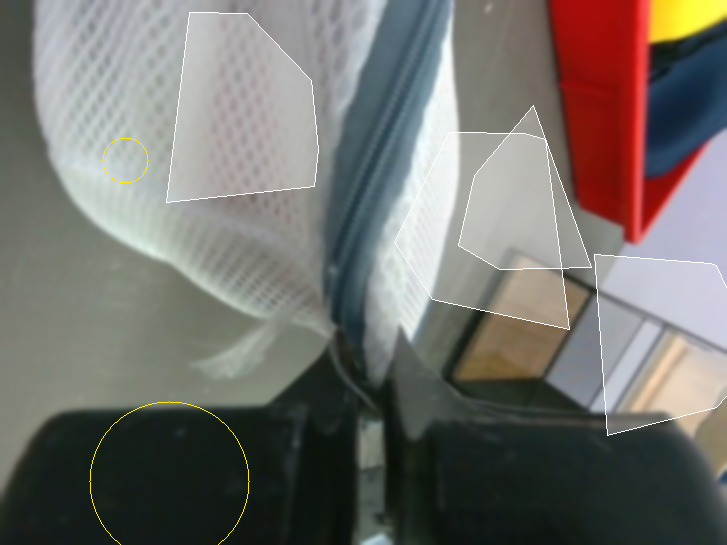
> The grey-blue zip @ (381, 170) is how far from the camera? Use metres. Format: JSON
{"answer_m": 0.090}
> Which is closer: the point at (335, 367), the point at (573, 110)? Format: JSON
{"answer": "point at (335, 367)"}
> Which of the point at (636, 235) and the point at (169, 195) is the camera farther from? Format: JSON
{"answer": "point at (636, 235)"}
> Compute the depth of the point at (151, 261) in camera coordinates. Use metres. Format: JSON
{"answer_m": 0.217}
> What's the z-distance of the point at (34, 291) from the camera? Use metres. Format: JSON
{"answer_m": 0.188}
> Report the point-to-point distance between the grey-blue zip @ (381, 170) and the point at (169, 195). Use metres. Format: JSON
{"answer_m": 0.079}
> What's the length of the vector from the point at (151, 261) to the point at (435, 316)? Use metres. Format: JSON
{"answer_m": 0.272}
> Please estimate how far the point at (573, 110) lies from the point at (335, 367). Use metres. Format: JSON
{"answer_m": 0.392}
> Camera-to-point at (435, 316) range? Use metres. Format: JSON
{"answer_m": 0.423}
